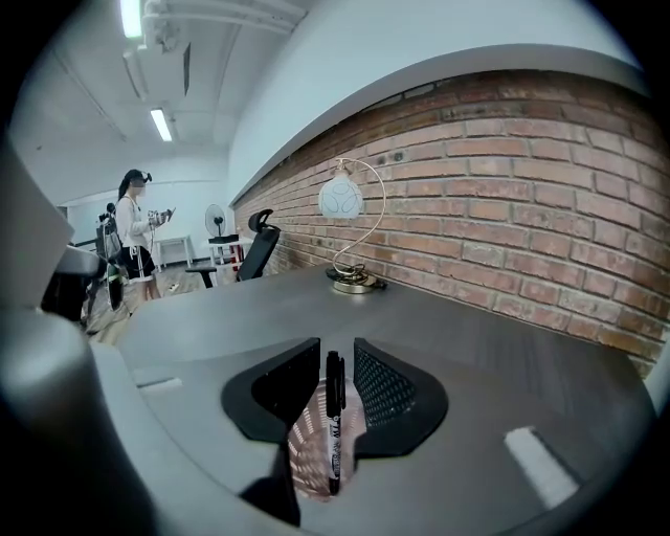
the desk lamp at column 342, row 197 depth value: 0.399 meters.
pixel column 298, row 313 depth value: 0.360 meters.
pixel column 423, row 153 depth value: 0.397 meters.
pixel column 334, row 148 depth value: 0.677 meters.
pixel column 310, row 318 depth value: 0.342 meters.
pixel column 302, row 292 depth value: 0.471 meters.
